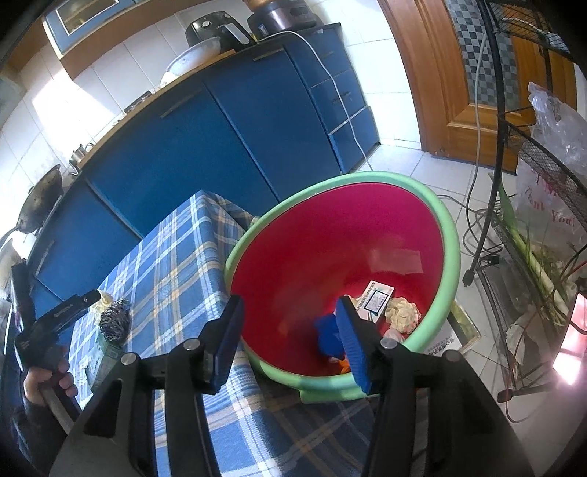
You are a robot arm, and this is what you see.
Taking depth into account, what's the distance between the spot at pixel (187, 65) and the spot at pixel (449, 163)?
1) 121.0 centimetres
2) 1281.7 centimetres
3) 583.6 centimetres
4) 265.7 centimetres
1)
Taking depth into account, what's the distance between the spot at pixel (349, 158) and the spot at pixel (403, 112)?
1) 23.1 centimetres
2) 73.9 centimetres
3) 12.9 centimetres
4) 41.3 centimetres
4)
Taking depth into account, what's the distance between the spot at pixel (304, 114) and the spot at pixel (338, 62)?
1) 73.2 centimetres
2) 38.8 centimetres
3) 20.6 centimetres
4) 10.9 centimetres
2)
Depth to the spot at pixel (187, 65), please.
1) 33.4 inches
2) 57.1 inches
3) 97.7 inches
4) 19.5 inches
4)
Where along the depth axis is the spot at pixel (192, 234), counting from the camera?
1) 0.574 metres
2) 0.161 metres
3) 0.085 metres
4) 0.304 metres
4)
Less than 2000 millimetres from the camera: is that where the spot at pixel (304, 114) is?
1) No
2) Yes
2)
